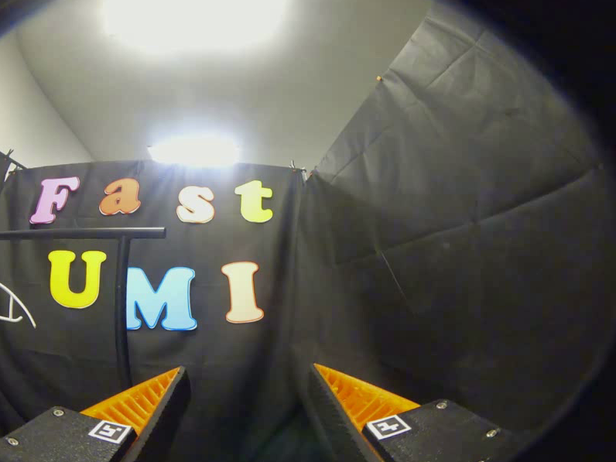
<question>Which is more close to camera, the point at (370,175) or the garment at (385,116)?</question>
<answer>Not in frame.</answer>
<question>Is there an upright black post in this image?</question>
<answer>Yes.</answer>
